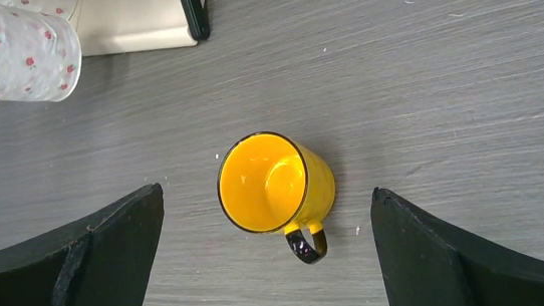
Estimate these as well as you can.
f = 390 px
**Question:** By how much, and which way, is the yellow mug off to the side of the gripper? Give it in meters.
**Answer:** Right by 0.006 m

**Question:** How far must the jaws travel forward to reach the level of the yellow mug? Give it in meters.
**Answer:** Approximately 0.153 m

